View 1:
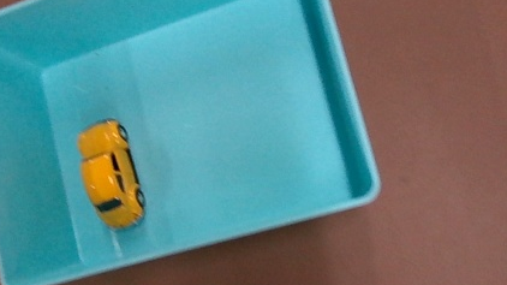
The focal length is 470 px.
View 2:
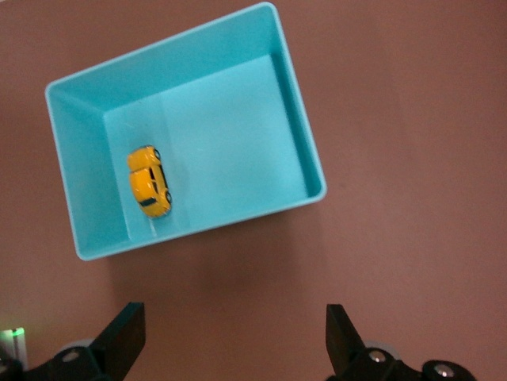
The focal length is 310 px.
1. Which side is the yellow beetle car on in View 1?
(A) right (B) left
B
